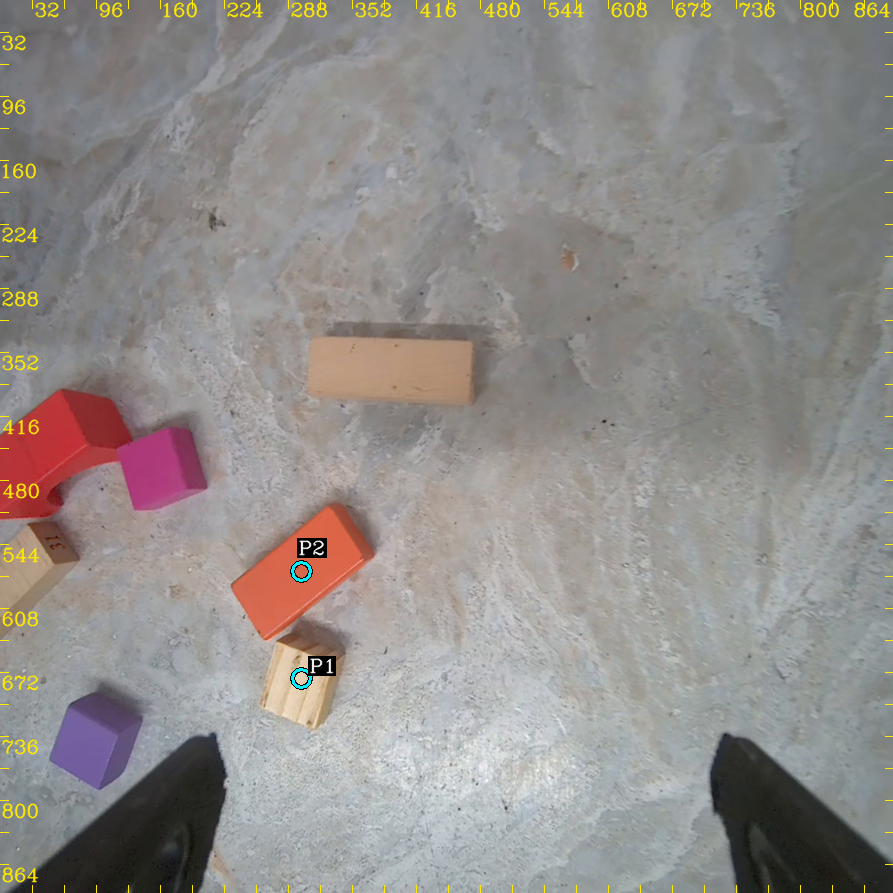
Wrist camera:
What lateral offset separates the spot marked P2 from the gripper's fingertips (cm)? Around 7.1 cm to the left.
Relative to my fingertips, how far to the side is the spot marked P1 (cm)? Estimate: 7.1 cm to the left.
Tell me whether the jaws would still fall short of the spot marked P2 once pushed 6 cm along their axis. yes
